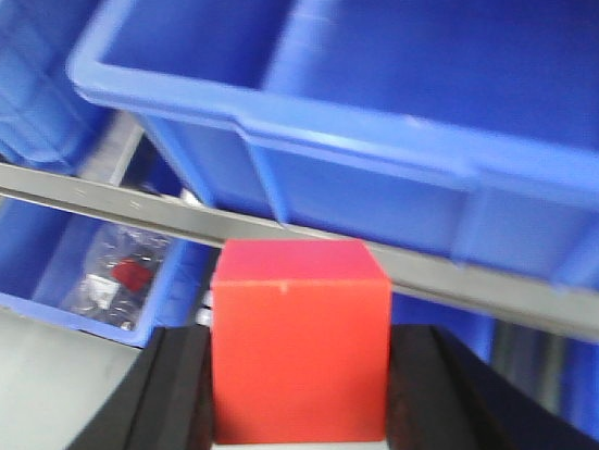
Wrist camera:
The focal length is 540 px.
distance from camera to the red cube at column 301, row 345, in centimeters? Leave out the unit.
10.4

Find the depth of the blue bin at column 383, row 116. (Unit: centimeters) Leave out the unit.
27.9

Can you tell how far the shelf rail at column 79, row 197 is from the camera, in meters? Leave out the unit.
0.522

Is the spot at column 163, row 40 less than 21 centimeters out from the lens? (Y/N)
N

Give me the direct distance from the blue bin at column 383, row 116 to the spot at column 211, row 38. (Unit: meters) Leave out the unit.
0.234

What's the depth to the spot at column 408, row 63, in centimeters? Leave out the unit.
50.7

